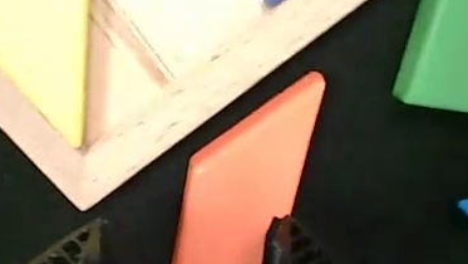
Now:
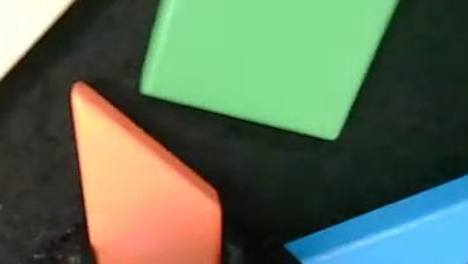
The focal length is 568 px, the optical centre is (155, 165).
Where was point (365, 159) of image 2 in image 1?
out of view
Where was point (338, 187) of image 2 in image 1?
out of view
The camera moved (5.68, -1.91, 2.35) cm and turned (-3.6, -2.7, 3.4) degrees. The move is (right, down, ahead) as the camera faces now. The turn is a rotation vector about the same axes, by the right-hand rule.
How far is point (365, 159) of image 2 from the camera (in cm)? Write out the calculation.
In image 1: out of view, so can't triangulate
Depth by eye ≈ 10.8 cm
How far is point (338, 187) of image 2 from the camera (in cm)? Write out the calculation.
In image 1: out of view, so can't triangulate
Depth by eye ≈ 11.0 cm
